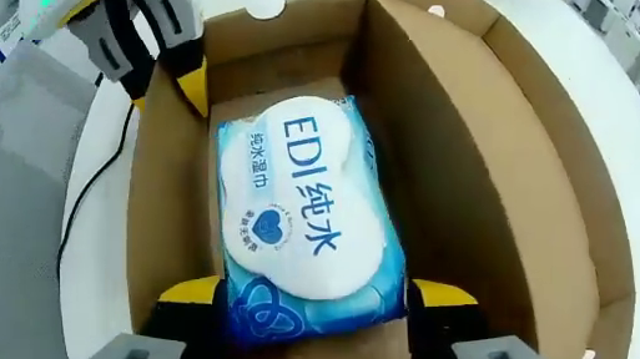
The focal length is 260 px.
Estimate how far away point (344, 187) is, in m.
0.12
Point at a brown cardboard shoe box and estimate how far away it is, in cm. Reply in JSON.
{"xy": [495, 181], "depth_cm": 8.7}
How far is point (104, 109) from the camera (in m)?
0.25
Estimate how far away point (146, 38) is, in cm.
32.2
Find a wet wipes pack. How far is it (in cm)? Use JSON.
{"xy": [312, 253], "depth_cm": 10.7}
